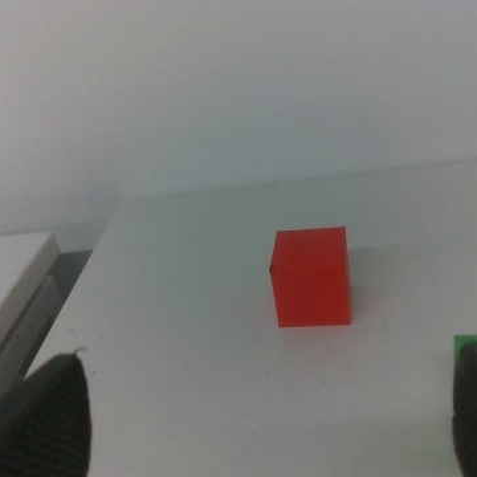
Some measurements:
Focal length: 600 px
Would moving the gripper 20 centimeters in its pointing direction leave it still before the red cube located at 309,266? yes
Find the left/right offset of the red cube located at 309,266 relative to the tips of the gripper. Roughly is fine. 3 centimeters right
